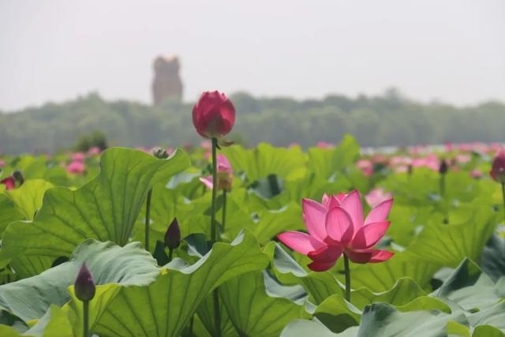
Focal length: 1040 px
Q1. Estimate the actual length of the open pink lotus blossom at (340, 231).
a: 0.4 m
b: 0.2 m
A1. b

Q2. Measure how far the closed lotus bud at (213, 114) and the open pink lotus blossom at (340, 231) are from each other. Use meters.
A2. 0.4 m

